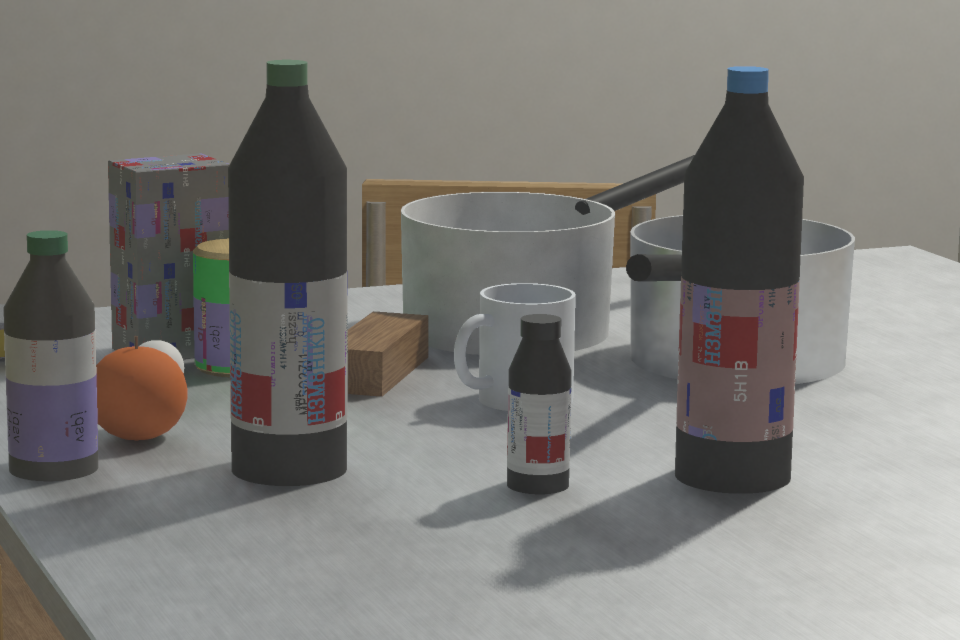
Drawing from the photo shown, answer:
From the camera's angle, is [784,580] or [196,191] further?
[196,191]

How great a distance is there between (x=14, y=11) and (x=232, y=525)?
9.482 feet

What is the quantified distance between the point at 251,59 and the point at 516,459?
9.009ft

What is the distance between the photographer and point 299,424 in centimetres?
181.4

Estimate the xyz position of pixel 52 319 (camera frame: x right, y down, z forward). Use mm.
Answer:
(-314, 0, 1800)

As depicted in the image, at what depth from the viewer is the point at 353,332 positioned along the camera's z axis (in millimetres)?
2131

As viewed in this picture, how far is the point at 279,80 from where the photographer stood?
178.3cm

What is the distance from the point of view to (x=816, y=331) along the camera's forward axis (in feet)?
6.99

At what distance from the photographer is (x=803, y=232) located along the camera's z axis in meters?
2.26

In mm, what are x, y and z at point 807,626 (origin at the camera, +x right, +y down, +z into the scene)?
(207, 194, 1548)

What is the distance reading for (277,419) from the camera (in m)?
1.81

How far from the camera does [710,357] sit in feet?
5.91

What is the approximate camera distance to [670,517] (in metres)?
1.76

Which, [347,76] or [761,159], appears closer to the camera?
[761,159]

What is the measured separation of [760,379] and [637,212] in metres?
1.70

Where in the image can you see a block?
(384, 351)

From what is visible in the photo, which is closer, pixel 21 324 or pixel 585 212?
pixel 21 324

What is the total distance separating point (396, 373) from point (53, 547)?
19.58 inches
